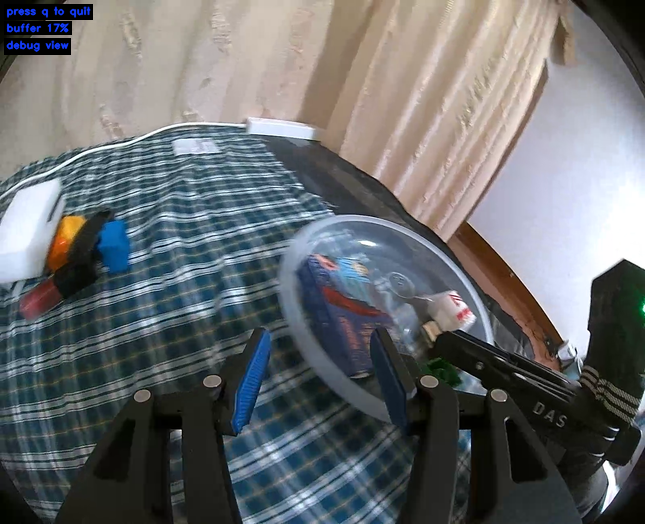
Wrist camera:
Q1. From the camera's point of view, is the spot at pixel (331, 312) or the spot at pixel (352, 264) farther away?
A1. The spot at pixel (352, 264).

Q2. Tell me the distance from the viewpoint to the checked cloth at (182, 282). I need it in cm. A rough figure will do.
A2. 18 cm.

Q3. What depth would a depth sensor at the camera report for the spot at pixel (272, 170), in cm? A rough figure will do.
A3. 36 cm.

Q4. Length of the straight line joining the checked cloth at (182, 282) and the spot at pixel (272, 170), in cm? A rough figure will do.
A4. 25 cm.

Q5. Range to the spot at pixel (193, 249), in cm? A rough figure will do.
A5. 21 cm.

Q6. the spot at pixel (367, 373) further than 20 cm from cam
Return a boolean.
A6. False

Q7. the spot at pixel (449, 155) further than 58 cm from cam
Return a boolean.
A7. True

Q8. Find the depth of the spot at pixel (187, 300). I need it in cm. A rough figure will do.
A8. 17 cm.

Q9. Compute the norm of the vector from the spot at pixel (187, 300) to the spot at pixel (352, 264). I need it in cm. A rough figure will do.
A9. 14 cm.

